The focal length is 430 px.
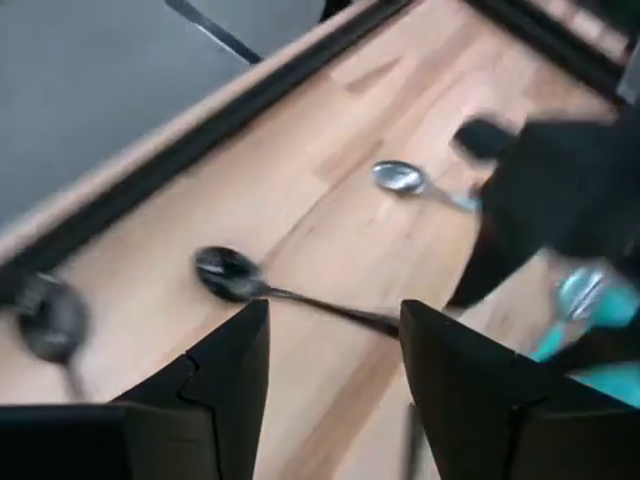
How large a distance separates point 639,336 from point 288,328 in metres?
0.201

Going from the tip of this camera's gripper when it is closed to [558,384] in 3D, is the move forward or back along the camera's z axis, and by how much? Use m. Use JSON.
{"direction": "back", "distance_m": 0.044}

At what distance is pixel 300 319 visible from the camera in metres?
0.316

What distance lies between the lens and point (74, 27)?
57.39 inches

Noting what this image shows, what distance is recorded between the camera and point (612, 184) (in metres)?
0.148

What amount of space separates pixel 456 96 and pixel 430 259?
0.739 ft

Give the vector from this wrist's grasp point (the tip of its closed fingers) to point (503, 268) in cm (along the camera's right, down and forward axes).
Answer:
(9.5, -0.5, 12.9)

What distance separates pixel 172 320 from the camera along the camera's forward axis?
286 mm

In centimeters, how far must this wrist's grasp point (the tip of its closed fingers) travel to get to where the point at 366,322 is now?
22.7

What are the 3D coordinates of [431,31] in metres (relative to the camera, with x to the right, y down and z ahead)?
(0.139, -0.261, 0.549)

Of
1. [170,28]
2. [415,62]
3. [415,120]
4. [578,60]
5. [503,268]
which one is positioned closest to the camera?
[503,268]

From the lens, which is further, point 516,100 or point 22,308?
point 516,100

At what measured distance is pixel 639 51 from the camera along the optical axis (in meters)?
0.646

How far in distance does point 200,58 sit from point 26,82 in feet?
1.898

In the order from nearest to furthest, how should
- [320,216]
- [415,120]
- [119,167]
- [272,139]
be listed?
[119,167]
[320,216]
[272,139]
[415,120]

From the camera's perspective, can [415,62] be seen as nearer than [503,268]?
No

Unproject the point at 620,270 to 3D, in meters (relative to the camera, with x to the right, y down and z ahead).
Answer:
(0.127, 0.013, 0.189)

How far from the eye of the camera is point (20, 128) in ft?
4.014

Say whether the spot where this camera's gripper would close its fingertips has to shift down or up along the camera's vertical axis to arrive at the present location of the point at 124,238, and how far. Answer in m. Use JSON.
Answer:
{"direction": "up", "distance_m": 0.022}

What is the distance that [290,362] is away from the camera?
0.299m

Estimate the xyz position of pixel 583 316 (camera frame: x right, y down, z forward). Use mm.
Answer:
(233, 68, 393)

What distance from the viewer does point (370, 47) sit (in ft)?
1.624

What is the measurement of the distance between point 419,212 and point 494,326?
116mm

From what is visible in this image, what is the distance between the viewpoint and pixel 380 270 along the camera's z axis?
358 mm

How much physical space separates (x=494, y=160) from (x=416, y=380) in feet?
0.533

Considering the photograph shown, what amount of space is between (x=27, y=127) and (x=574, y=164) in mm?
1475

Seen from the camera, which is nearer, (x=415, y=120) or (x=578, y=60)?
(x=415, y=120)
